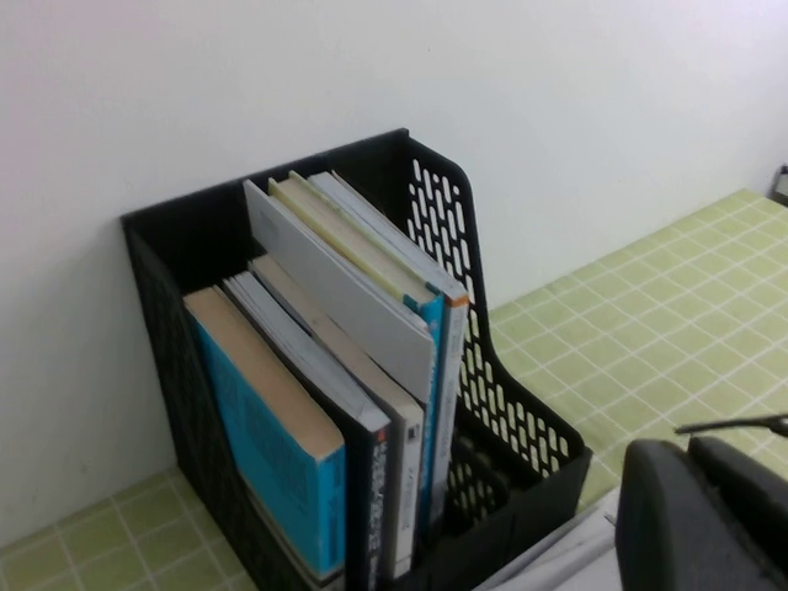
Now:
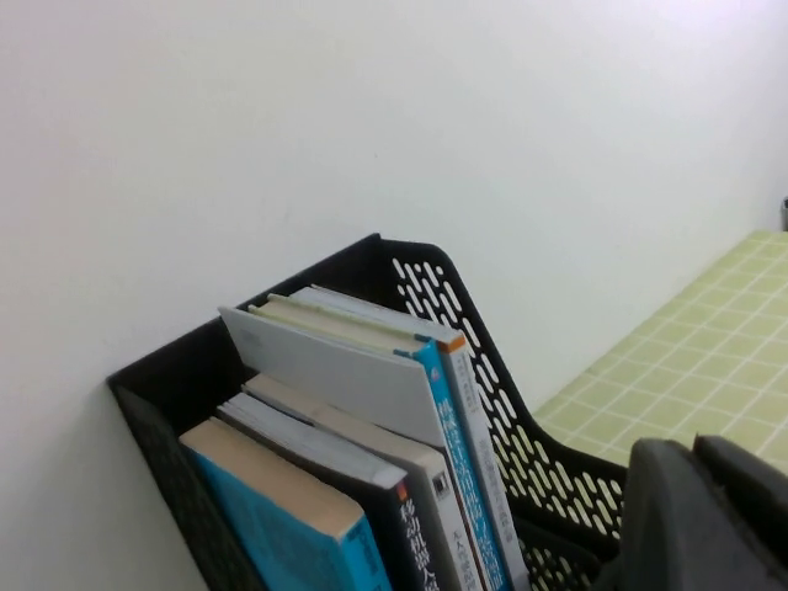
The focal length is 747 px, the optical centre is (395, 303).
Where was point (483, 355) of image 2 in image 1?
[468, 276]
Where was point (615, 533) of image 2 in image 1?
[524, 455]
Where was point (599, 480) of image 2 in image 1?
[528, 413]
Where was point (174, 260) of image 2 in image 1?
[209, 117]
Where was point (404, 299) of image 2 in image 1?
[412, 199]
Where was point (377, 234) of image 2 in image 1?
[406, 130]
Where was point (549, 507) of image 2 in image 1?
[477, 414]
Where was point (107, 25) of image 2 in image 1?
out of view
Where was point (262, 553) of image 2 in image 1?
[237, 423]
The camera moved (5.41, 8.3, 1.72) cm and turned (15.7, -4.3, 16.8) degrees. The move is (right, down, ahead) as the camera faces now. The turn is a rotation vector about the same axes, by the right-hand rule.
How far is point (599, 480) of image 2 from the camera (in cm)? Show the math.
Same point in image 1: (528, 413)
Lens distortion: small
Without the rotation = (528, 413) rotated by (-15.7, 4.3, -16.8) degrees = (659, 580)
Disparity in y = 580 - 480 = 100 px
Pixels from centre = 580 - 303 = 277 px
Depth = (focal length × move down - pixels from centre × move ahead) / disparity = (747 × 8.3 - 277 × 1.72) / 100 = (6200.1 - 476.44) / 100 = 5723.66 / 100 = 57.2 cm
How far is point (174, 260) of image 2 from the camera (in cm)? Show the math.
Same point in image 1: (209, 117)
Lens distortion: small
Without the rotation = (209, 117) rotated by (-15.7, 4.3, -16.8) degrees = (256, 375)
Disparity in y = 375 - 260 = 115 px
Pixels from centre = 375 - 303 = 72 px
Depth = (focal length × move down - pixels from centre × move ahead) / disparity = (747 × 8.3 - 72 × 1.72) / 115 = (6200.1 - 123.84) / 115 = 6076.26 / 115 = 52.8 cm
